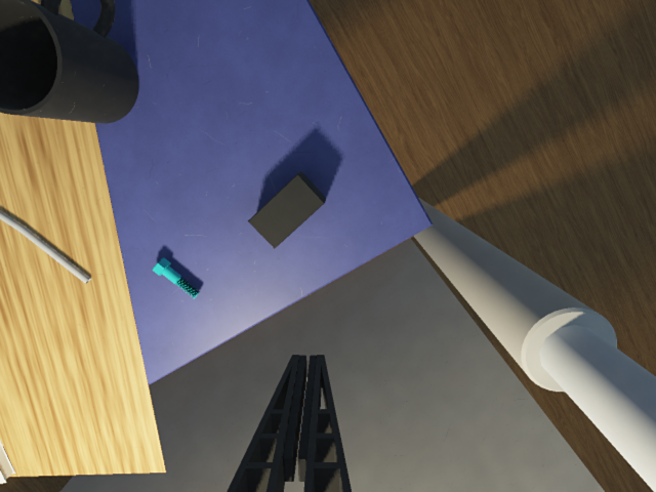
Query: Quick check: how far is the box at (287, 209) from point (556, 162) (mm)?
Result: 1213 mm
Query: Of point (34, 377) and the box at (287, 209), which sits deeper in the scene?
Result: Point (34, 377)
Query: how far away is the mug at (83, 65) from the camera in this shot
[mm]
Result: 268 mm
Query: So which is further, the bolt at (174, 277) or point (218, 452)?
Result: Point (218, 452)
